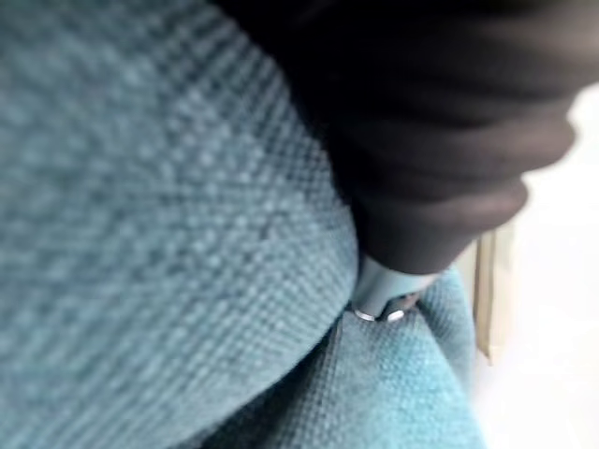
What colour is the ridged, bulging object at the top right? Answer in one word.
Black
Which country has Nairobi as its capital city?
Kenya
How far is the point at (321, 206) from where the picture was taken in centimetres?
6.3 cm
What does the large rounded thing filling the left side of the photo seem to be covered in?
It seems to be covered in a coarse woven fabric.
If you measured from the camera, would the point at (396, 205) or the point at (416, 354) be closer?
the point at (396, 205)
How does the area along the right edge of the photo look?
It is very bright and mostly white, with a thin tan or beige strip.
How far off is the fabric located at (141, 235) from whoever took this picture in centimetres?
4.8 cm
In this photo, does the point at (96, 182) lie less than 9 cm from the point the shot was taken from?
yep
